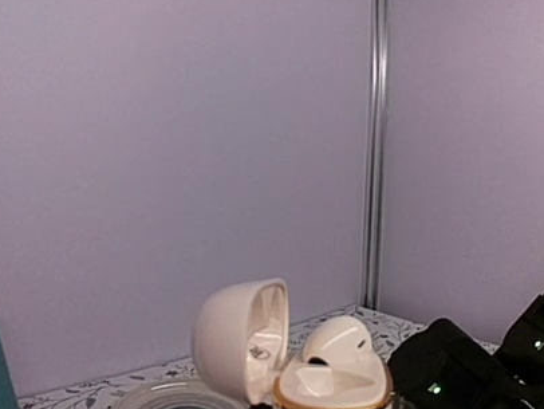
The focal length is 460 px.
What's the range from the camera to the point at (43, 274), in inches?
23.3 inches
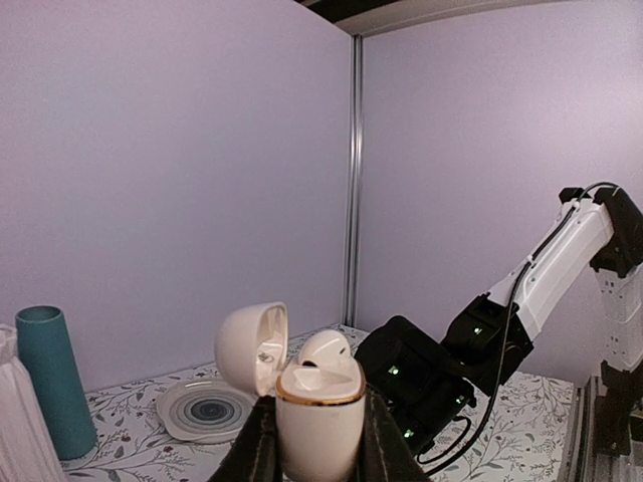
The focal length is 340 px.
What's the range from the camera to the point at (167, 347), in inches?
25.4 inches
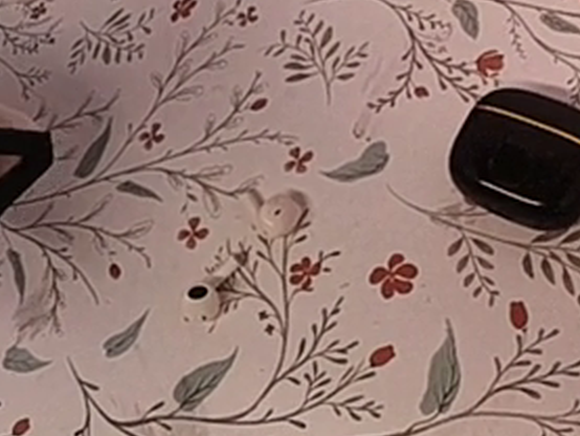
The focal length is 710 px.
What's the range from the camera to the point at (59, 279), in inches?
12.8 inches
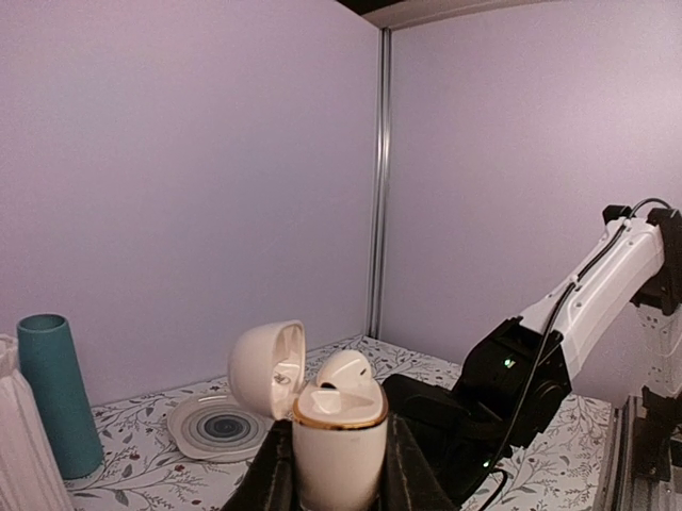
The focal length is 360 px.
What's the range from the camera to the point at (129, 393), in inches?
22.4 inches
